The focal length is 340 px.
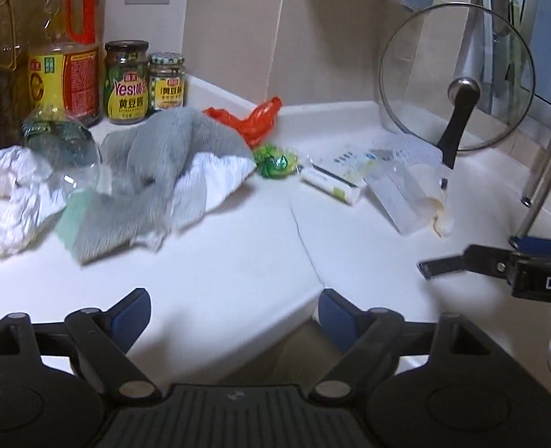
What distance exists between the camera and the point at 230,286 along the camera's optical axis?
0.822 feet

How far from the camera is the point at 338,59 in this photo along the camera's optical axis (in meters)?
0.472

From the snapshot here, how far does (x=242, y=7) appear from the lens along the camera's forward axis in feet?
1.267

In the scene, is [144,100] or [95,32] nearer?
[95,32]

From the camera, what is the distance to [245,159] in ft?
1.063

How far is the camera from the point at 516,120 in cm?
55.8

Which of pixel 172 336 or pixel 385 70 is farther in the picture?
pixel 385 70

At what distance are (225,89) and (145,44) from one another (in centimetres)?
13.8

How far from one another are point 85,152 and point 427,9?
0.549 m

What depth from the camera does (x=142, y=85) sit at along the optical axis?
16.87 inches

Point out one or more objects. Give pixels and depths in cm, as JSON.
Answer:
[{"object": "crumpled white paper", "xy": [26, 216], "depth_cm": 21.6}, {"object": "small carton", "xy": [331, 186], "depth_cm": 37.2}]

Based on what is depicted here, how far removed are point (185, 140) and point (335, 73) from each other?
317 millimetres

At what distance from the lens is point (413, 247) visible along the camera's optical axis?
0.342 m

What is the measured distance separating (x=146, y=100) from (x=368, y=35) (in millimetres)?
383

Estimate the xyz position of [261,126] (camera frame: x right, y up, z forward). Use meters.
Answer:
(-0.016, 0.116, 0.388)

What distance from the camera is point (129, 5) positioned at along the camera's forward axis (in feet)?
1.315

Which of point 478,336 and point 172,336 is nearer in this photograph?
point 478,336

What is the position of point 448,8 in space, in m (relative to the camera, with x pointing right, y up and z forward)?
(0.402, 0.466, 0.561)
